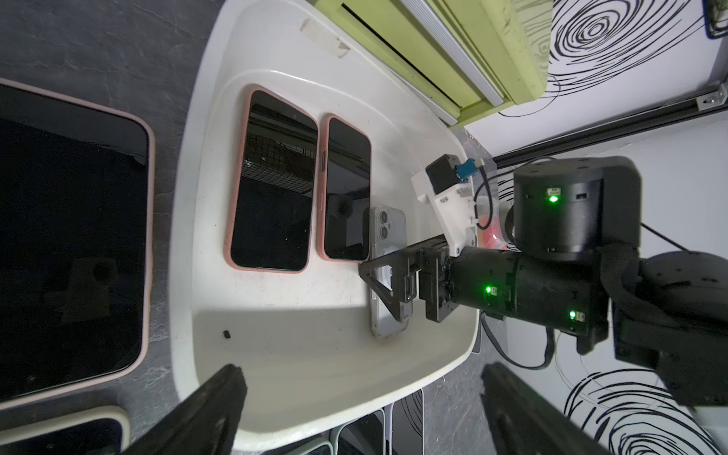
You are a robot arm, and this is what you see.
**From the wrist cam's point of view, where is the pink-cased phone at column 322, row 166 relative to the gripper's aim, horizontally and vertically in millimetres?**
Move the gripper 42 mm left and 21 mm up.

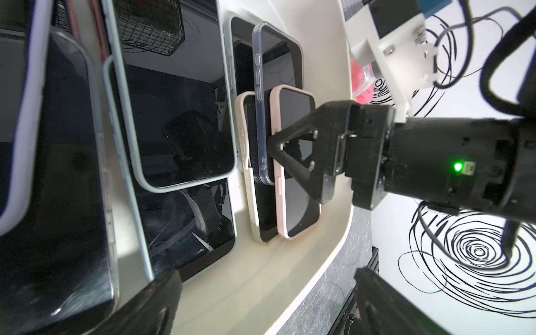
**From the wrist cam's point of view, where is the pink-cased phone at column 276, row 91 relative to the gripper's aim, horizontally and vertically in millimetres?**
Move the gripper 10 mm right and 69 mm up.

